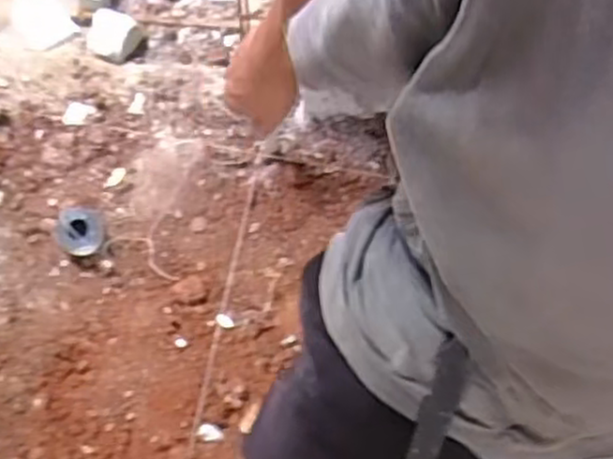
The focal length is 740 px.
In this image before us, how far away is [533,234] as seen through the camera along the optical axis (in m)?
0.269

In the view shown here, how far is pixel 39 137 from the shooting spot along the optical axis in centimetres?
158.5

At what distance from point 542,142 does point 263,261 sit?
1257 millimetres

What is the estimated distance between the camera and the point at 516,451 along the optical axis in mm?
565

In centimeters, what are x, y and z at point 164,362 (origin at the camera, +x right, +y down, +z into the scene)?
(-26.2, 24.6, 136.7)

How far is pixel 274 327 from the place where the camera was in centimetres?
141.1

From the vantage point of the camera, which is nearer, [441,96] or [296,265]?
[441,96]

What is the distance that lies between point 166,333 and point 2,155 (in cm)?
53.7

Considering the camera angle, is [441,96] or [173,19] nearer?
[441,96]

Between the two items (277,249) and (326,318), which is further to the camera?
(277,249)

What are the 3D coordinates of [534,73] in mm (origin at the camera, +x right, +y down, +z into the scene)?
(69, -47, 224)

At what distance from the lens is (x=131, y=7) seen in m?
1.756

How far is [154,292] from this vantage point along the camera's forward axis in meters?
1.434

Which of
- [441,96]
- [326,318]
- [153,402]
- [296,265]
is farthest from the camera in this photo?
[296,265]

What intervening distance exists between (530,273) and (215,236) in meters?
1.242

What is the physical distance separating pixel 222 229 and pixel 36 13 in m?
0.743

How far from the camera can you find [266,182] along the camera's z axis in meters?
1.530

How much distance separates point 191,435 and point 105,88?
2.568 feet

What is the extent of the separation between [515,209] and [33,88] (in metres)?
1.580

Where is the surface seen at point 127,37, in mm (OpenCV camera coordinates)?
(-407, -437, 1692)

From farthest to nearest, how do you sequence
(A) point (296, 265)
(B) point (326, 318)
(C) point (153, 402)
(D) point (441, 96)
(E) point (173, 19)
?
(E) point (173, 19) > (A) point (296, 265) > (C) point (153, 402) > (B) point (326, 318) > (D) point (441, 96)

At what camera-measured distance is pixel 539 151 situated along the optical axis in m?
0.239

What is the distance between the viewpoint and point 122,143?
155.8 centimetres
